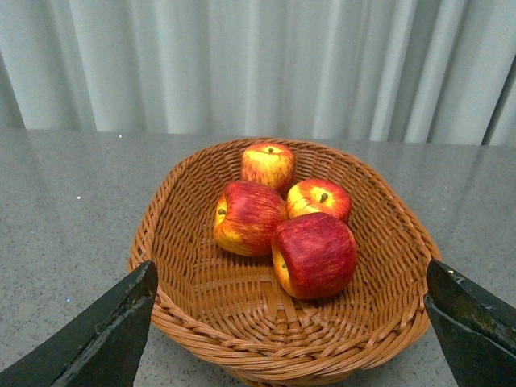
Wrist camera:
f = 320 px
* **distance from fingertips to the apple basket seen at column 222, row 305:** 179 millimeters
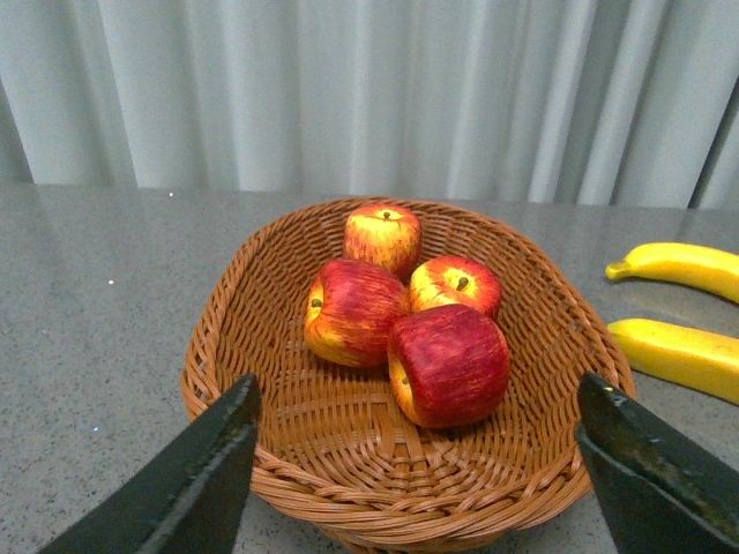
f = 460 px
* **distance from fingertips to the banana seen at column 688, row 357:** 308 millimeters
